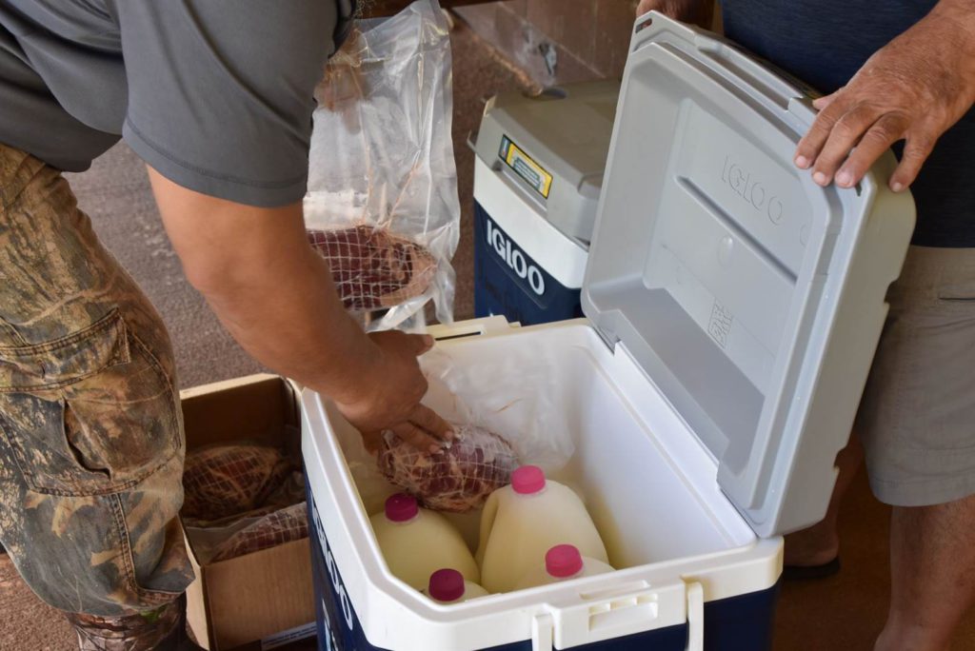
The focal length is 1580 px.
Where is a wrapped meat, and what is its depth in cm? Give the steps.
Location: (449, 469)
Opposite edges: (380, 470), (517, 466)
Size in the image = sqrt((517 - 380)^2 + (470 - 466)^2) = 137 px
Physical size ≈ 17.1 cm
Distance from the camera = focal length * physical size / size in the image = 1580 * 17.1 / 137 = 197.2 cm
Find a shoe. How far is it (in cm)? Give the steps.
Location: (811, 571)
Opposite edges: (782, 575), (839, 567)
Size in the image = sqrt((839 - 782)^2 + (575 - 567)^2) = 58 px
Physical size ≈ 8.9 cm
Distance from the camera = focal length * physical size / size in the image = 1580 * 8.9 / 58 = 242.4 cm
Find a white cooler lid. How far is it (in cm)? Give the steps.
Location: (726, 258)
Opposite edges: (680, 25), (781, 531)
Size in the image = sqrt((781 - 680)^2 + (531 - 25)^2) = 516 px
Physical size ≈ 59.8 cm
Distance from the camera = focal length * physical size / size in the image = 1580 * 59.8 / 516 = 183.1 cm
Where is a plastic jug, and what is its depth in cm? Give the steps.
Location: (530, 528)
Opposite edges: (478, 562), (578, 498)
Size in the image = sqrt((578 - 478)^2 + (562 - 498)^2) = 119 px
Physical size ≈ 14.7 cm
Distance from the camera = focal length * physical size / size in the image = 1580 * 14.7 / 119 = 195.2 cm
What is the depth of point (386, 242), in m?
2.08
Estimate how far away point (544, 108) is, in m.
2.43
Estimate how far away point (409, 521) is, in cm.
196.1
